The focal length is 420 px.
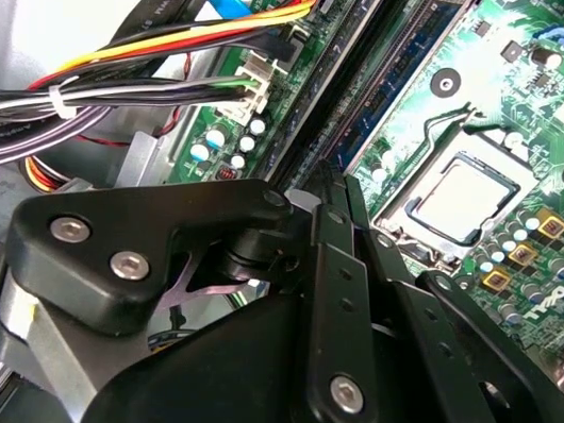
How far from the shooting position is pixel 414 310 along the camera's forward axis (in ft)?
0.305

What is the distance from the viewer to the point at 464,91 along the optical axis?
0.546 feet

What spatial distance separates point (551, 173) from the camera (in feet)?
0.594

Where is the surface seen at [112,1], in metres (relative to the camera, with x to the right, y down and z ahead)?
(-0.070, -0.087, 0.177)

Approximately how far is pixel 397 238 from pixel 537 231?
67 mm

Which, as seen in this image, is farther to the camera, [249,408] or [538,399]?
[538,399]

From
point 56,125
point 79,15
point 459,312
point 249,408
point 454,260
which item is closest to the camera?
point 249,408

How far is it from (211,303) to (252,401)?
0.614 feet

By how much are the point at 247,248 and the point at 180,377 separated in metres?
0.051

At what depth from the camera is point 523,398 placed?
90 millimetres

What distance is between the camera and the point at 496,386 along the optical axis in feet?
0.321

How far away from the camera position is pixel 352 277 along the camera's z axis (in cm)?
9.5

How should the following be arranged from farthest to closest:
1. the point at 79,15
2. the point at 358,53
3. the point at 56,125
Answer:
the point at 79,15
the point at 358,53
the point at 56,125

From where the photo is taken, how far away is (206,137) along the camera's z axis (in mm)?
178

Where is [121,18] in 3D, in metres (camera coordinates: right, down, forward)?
(-0.067, -0.081, 0.179)

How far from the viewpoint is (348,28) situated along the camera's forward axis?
142 mm

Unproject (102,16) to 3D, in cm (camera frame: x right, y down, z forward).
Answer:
(-7.5, -8.2, 18.0)

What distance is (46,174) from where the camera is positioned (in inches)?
6.84

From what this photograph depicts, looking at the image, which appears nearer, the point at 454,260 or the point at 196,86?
the point at 196,86

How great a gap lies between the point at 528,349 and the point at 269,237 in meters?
0.203

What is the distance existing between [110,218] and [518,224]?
0.179 meters

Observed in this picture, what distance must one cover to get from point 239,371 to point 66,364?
0.029m

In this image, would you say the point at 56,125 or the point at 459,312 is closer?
the point at 459,312
